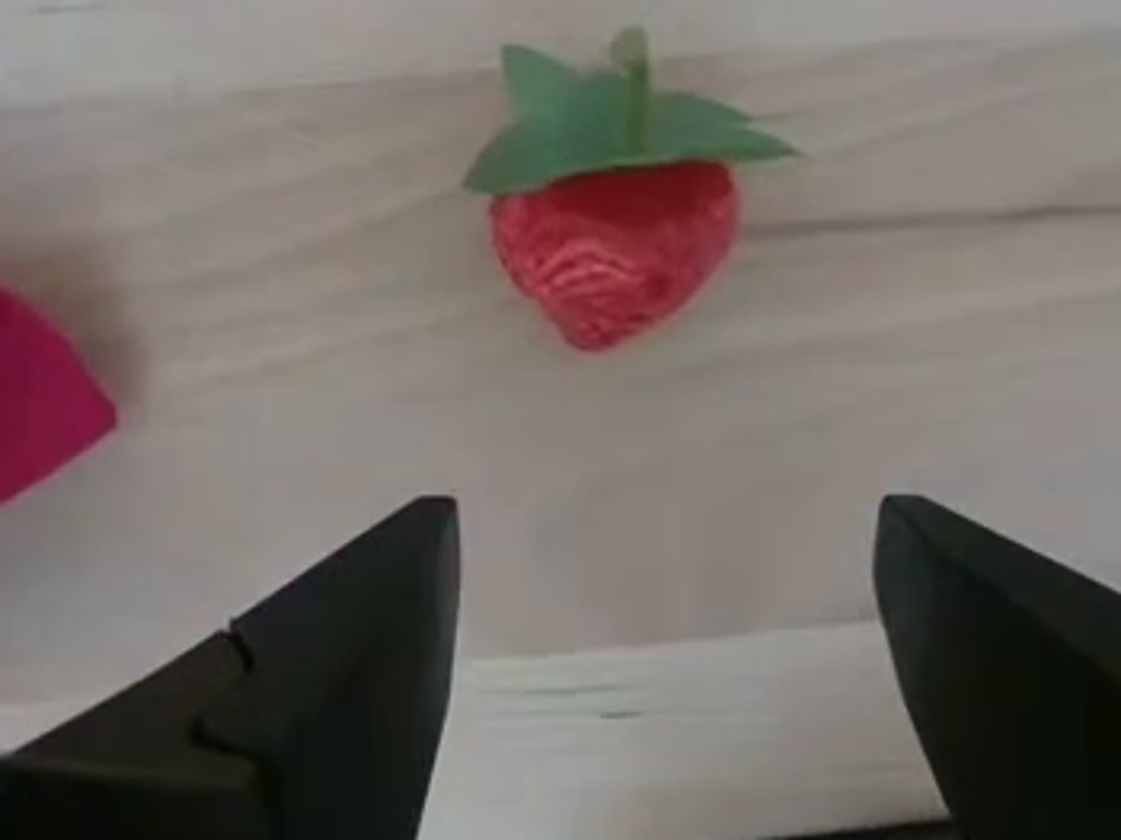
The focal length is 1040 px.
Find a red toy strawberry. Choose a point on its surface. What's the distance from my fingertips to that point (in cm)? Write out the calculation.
Where the fingertips would meet: pixel (679, 551), depth: about 11.0 cm
Red toy strawberry: pixel (598, 170), depth: about 12.3 cm
Forward = object depth - fingertip depth = 12.3 - 11.0 = 1.3 cm
Right of the fingertips: about -0.8 cm
Down from the fingertips: about -4.3 cm
Distance = sqrt(forward^2 + right^2 + down^2) = sqrt(1.3^2 + (-0.8)^2 + (-4.3)^2) = 4.6 cm
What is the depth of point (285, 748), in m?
0.060
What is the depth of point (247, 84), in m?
0.142
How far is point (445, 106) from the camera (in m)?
0.145
